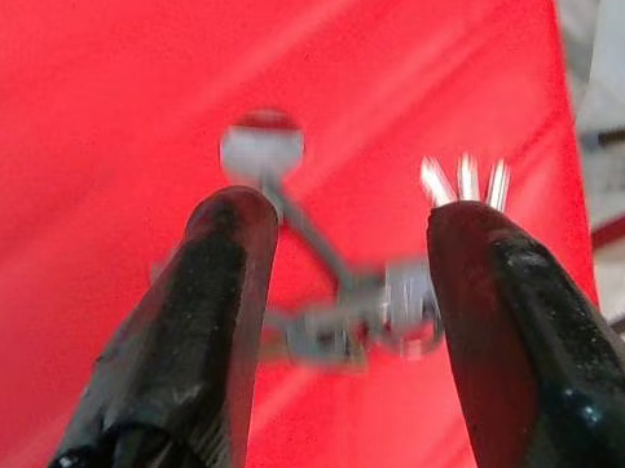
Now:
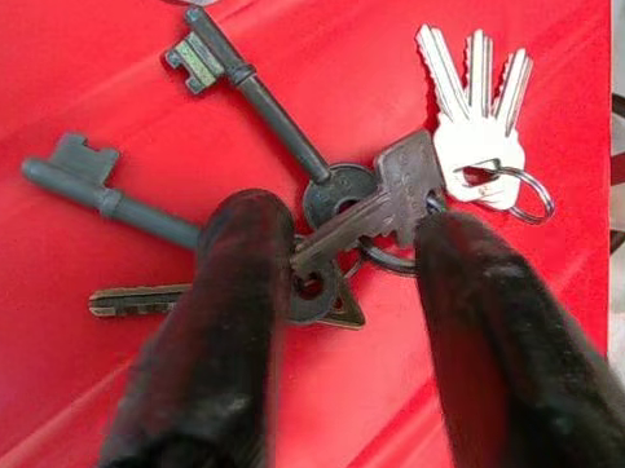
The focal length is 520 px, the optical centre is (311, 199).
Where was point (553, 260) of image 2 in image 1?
hidden
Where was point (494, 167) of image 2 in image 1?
hidden
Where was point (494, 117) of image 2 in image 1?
hidden
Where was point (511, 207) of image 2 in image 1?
hidden
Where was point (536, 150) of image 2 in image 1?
hidden
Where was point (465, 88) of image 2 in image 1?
hidden
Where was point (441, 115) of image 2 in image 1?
hidden
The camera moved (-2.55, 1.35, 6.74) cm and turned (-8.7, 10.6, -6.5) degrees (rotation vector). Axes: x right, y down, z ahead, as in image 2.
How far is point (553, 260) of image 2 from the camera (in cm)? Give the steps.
Match in image 1: hidden, so can't triangulate
Depth ≈ 15.3 cm
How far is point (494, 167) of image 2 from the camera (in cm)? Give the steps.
Match in image 1: hidden, so can't triangulate
Depth ≈ 14.9 cm
